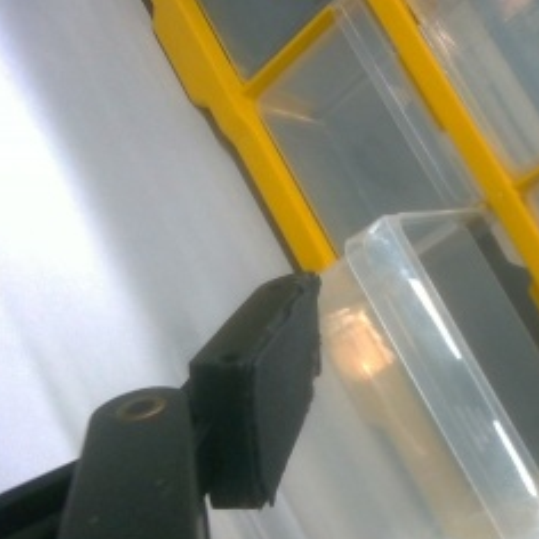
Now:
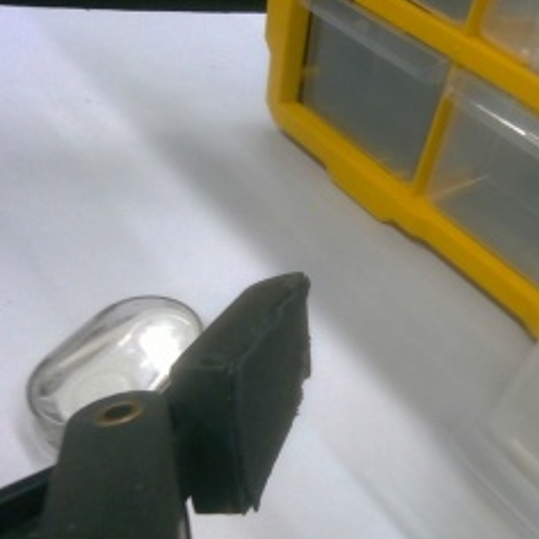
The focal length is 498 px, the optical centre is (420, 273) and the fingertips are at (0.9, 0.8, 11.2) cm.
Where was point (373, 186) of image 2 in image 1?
[202, 61]
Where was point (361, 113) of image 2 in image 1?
out of view
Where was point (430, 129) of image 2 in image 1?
[295, 36]
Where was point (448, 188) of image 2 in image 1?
[283, 110]
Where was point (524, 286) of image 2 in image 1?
[316, 234]
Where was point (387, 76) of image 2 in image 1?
out of view
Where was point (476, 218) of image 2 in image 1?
[299, 150]
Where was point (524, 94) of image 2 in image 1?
[406, 53]
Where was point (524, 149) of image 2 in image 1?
[382, 100]
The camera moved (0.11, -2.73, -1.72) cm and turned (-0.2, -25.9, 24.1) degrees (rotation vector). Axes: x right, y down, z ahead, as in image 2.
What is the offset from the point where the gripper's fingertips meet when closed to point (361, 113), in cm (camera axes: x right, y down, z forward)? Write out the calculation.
In image 1: out of view, so can't triangulate
Estimated depth ~ 31.1 cm
Right of the camera = (x - centre x) * depth / focal length = (361 - 420) * 31.1 / 498 = -3.7 cm
Down from the camera = (y - centre y) * depth / focal length = (113 - 273) * 31.1 / 498 = -10.0 cm
From the fingertips = (right, down, depth) - fingertips = (-3.7, -10.0, 31.1) - (0.9, 0.8, 11.2) = (-4.6, -10.8, 19.9) cm
Would closing now pinch that exact spot? no
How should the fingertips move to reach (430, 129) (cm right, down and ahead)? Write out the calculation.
In image 1: (295, 36)
Lens distortion: small
Corrected for the turn = (295, 36) rotated by (0.2, 25.9, -24.1) degrees = (434, 68)
Parallax in y = 68 - 129 = -61 px
Pixels from centre = 68 - 273 = -205 px
Depth = (focal length * move down - pixels from centre * move ahead) / parallax = (498 * (-2.73) - (-205) * (-1.72)) / (-61) = (-1359.54 - 352.6) / (-61) = -1712.14 / (-61) = 28.1 cm
Right of the camera = (x - centre x) * depth / focal length = (430 - 420) * 28.1 / 498 = 0.6 cm
Down from the camera = (y - centre y) * depth / focal length = (129 - 273) * 28.1 / 498 = -8.1 cm
From the fingertips = (right, down, depth) - fingertips = (0.6, -8.1, 28.1) - (0.9, 0.8, 11.2) = (-0.3, -8.9, 16.9) cm
Would closing now pinch that exact spot? no
